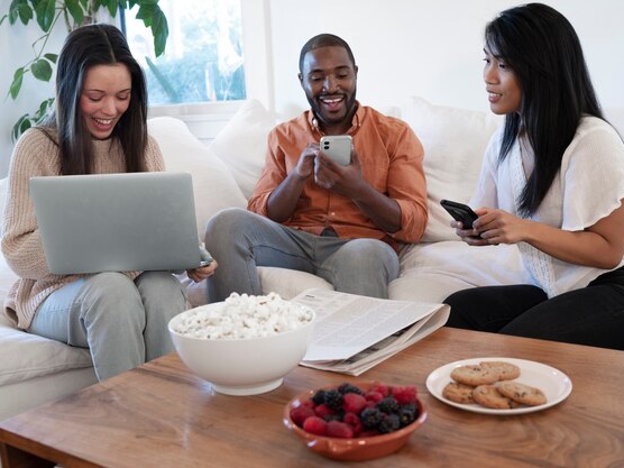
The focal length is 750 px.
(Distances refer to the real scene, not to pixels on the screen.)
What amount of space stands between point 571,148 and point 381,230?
0.67 m

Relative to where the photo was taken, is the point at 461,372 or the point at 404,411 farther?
the point at 461,372

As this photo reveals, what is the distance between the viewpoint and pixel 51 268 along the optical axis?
1.48m

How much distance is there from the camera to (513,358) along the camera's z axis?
1.12 meters

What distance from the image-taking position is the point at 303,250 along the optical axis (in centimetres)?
201

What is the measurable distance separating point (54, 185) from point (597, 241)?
1.05 meters

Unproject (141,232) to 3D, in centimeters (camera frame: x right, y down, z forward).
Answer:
(-33, 0, 144)

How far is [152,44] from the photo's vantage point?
135 inches

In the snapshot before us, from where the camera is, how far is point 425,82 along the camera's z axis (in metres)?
2.58

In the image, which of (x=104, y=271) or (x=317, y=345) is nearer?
(x=317, y=345)

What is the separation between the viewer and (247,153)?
7.97ft

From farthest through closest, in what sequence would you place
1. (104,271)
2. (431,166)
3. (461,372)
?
(431,166) → (104,271) → (461,372)

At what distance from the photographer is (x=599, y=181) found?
1.48 metres

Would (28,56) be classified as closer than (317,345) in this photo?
No

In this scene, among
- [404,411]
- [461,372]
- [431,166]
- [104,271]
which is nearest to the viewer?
[404,411]

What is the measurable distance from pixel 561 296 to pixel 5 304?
127 cm

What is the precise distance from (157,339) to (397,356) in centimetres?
63

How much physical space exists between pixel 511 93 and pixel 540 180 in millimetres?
201

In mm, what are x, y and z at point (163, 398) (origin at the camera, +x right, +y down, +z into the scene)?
(-214, 237, 1076)

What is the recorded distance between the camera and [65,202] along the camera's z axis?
1415 millimetres

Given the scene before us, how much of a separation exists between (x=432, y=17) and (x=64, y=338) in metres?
1.61

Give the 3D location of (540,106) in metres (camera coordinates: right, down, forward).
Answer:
(0.48, -0.27, 1.56)

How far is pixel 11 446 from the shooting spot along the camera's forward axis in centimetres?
102
